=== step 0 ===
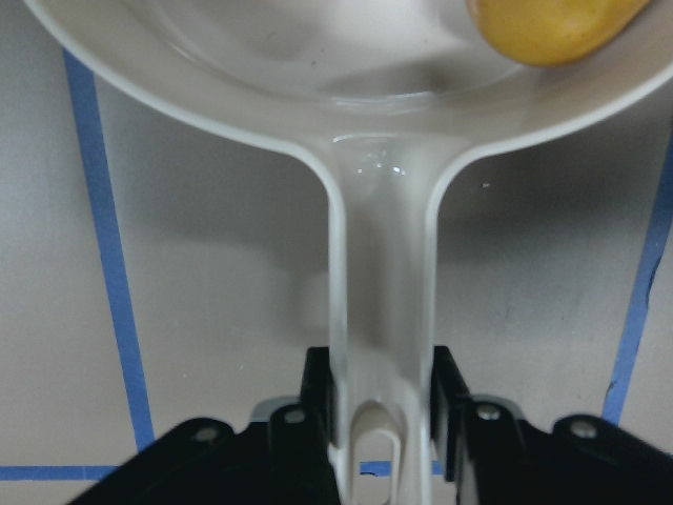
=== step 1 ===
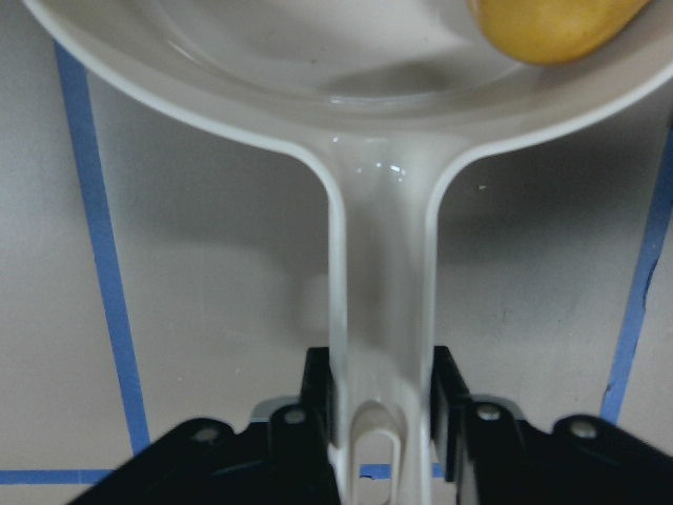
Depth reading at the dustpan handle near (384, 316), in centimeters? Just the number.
14.9
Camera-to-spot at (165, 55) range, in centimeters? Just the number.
16.1
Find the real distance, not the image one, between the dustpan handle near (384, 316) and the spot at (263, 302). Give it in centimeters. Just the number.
8.7
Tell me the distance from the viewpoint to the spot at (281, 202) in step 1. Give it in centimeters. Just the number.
20.4
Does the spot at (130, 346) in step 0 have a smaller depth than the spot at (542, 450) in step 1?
no
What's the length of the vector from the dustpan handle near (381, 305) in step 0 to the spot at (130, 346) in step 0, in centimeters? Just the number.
13.7
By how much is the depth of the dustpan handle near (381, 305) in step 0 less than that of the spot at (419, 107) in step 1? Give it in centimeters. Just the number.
3.1
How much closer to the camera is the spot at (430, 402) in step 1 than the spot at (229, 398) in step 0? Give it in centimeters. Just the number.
9.7
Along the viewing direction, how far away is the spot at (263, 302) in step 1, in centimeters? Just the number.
22.1
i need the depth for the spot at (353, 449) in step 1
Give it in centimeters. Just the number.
14.8
